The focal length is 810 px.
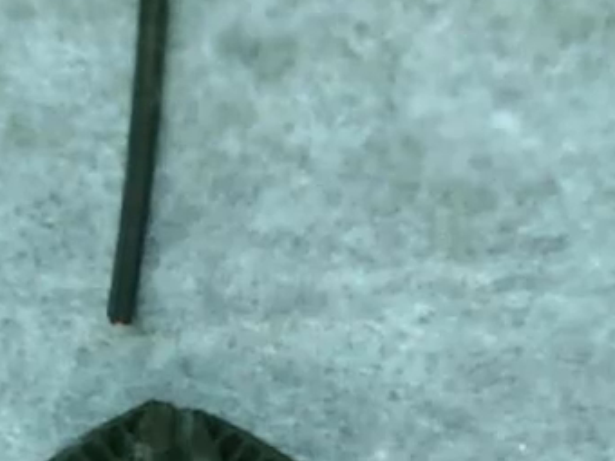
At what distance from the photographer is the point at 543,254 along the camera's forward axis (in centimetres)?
13.9

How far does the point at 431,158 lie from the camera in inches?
5.40

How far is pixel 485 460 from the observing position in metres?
0.139

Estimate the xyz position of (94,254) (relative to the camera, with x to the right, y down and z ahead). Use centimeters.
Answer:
(-3.6, 0.4, 13.7)

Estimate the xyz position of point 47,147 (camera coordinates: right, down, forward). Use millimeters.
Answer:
(-43, -14, 134)

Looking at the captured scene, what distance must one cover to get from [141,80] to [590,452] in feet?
0.317

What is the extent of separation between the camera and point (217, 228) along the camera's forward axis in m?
0.138

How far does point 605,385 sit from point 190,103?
0.273 feet

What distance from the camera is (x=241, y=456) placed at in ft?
0.372

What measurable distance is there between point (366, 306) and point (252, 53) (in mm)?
46

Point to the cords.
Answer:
(147,76)

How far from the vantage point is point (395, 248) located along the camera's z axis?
13.9 cm

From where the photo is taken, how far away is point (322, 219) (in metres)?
0.138

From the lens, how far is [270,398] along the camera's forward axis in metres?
0.138
